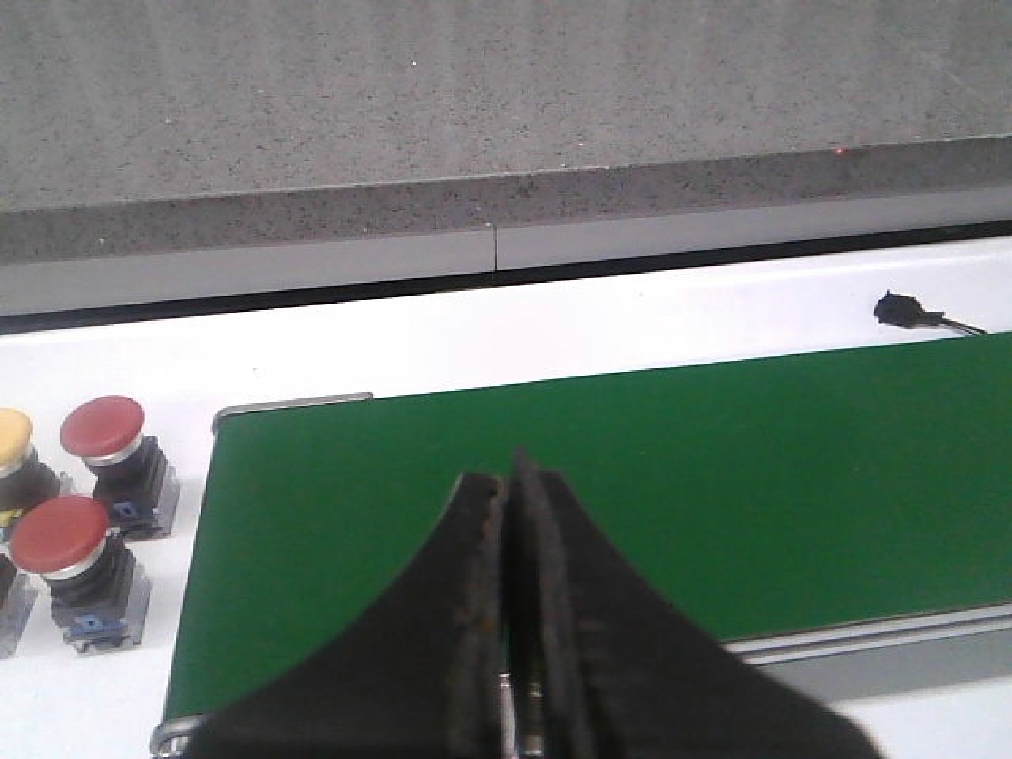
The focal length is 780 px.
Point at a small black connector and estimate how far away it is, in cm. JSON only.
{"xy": [902, 309], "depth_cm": 53.9}
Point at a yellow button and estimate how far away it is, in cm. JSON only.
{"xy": [10, 438], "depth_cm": 37.5}
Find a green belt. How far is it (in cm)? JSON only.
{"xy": [728, 476], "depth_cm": 36.1}
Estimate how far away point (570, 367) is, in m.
0.513
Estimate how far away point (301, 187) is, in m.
0.499
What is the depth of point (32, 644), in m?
0.375
